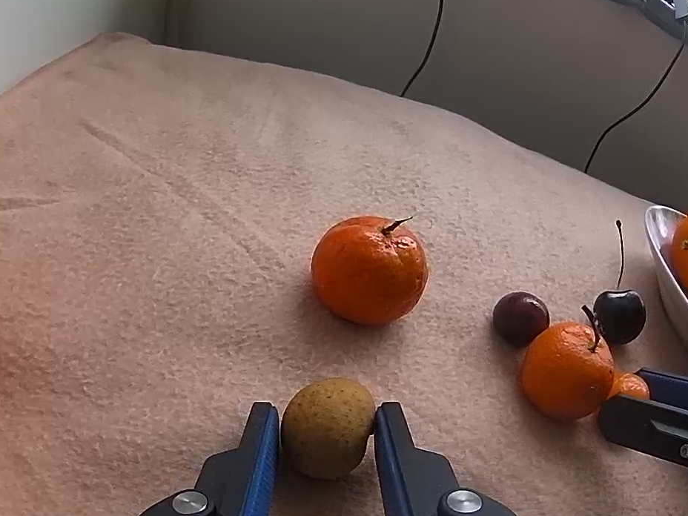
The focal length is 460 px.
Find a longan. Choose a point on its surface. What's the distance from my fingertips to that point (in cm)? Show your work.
Where the fingertips would meet: at (326, 418), depth ≈ 13.1 cm
Longan: at (327, 428), depth ≈ 11.0 cm
Ahead = object depth - fingertip depth = 11.0 - 13.1 = -2.1 cm
Right of the fingertips ≈ 0.0 cm
Down from the fingertips ≈ -0.3 cm
Straight-line distance = sqrt(ahead^2 + right^2 + down^2) = sqrt((-2.1)^2 + 0.0^2 + (-0.3)^2) = 2.1 cm
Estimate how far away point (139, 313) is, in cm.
14.1
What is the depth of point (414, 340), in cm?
16.6
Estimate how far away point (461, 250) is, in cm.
20.7
